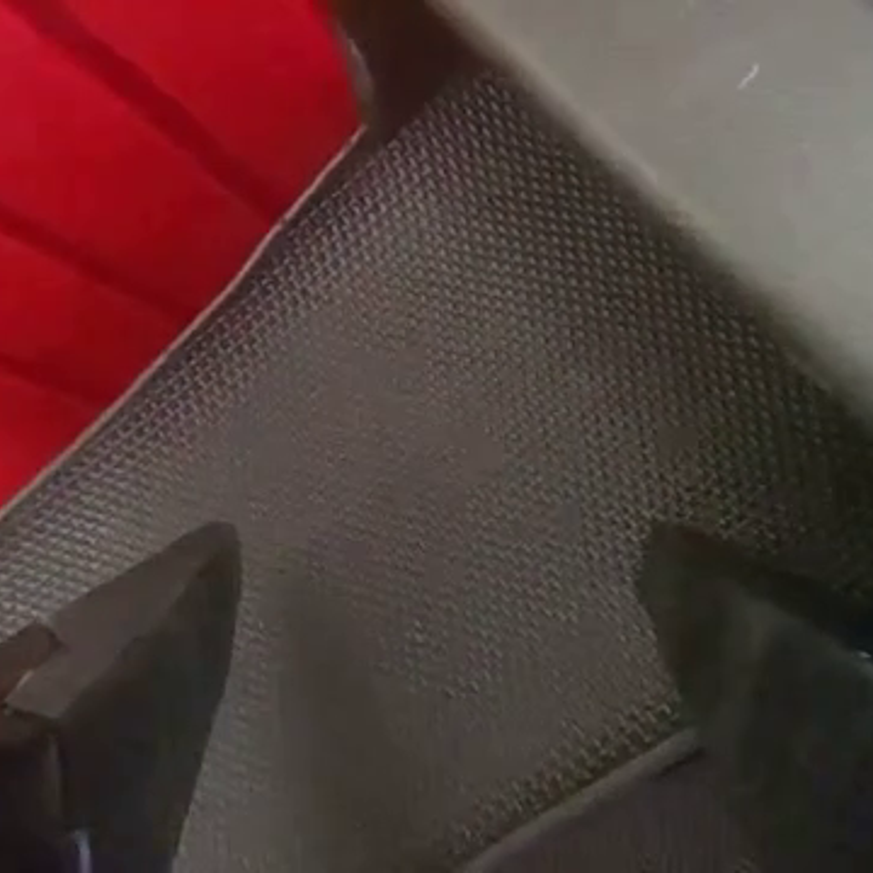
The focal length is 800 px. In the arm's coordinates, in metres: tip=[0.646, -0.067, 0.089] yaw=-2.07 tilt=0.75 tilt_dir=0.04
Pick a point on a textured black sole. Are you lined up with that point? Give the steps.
Textured black sole: at (459, 461)
Going straight down, the gripper lands at: (472, 570)
Gap right in the picture ≈ -0.001 m
Gap up in the picture ≈ 0.016 m
Picture right, in the arm's axes = (cos(yaw), sin(yaw)) = (cos(-2.07), sin(-2.07)) = (-0.479, -0.878)
Picture up, in the arm's axes = (-sin(yaw), cos(yaw)) = (0.878, -0.479)
Move = gap right × picture right + gap up × picture up = -0.001 × (-0.479, -0.878) + 0.016 × (0.878, -0.479) = (0.015, -0.007) m
Target = tip + move = (0.646, -0.067) + (0.015, -0.007) = (0.661, -0.074) m
Length of the move = √(0.015² + (-0.007)²) = 0.017 m
Lined up (within 0.02 m)? 0.017 < 0.02, so yes
